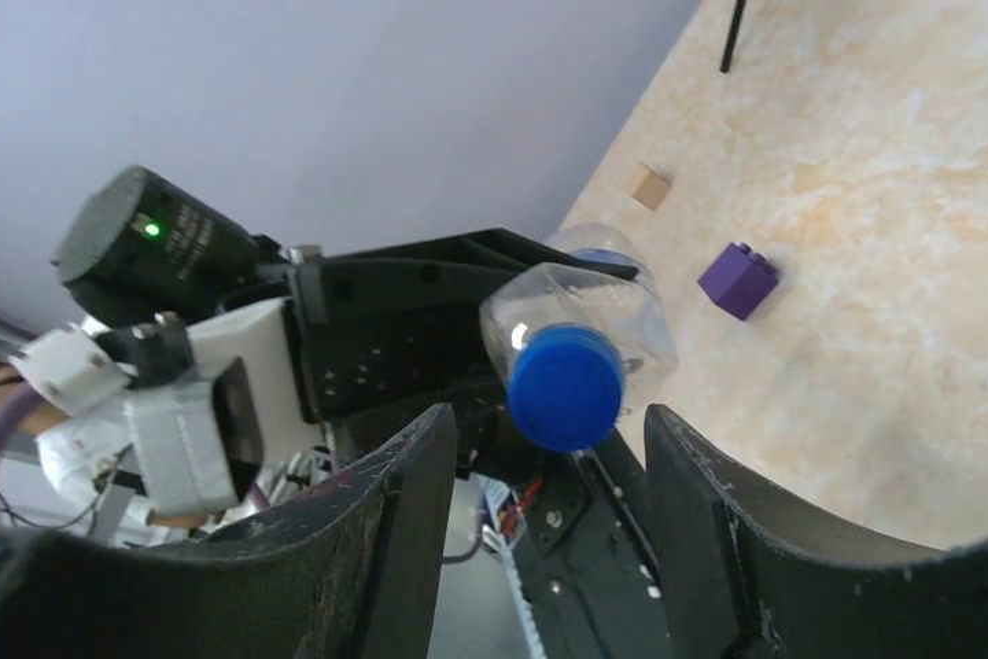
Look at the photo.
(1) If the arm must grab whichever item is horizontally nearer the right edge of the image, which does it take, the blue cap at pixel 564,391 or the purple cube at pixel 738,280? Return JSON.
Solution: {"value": "the purple cube"}
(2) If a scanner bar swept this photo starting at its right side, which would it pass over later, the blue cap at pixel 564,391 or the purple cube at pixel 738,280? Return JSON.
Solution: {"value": "the blue cap"}
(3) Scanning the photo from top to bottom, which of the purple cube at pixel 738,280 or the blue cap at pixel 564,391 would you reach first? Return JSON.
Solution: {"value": "the purple cube"}
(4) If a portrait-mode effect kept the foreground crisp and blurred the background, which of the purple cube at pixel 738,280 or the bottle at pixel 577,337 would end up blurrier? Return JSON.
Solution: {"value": "the purple cube"}
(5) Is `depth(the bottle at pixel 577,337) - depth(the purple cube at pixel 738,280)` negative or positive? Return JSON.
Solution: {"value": "negative"}
